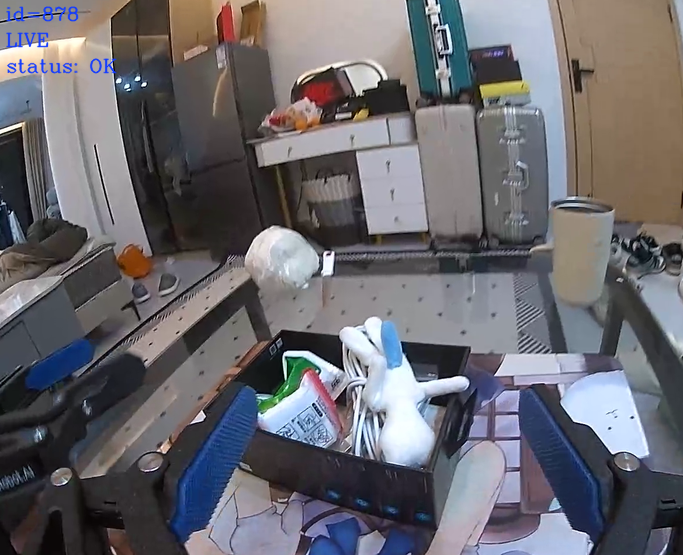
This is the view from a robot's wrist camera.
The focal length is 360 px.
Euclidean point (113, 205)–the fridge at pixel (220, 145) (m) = 1.56
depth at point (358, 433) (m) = 0.21
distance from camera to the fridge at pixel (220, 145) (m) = 2.05
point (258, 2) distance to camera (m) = 1.98
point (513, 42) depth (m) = 1.60
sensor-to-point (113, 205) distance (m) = 2.79
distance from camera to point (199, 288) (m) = 2.01
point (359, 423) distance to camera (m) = 0.22
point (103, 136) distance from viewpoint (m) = 2.52
